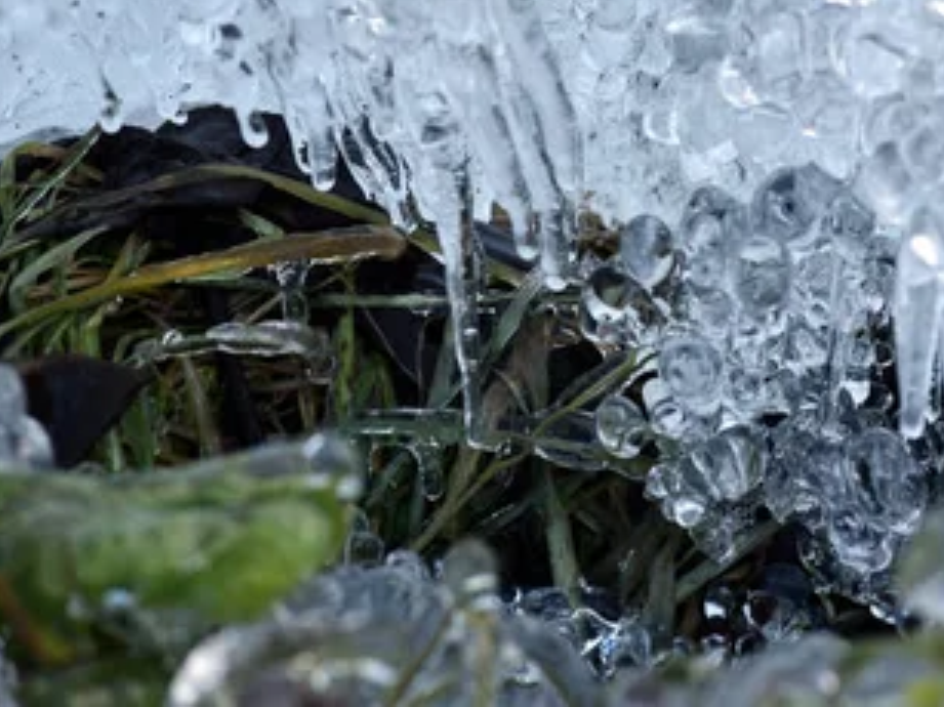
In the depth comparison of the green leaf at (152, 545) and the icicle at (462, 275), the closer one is the green leaf.
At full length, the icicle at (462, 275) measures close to 0.041 m.
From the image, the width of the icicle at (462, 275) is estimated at 0.005 m.
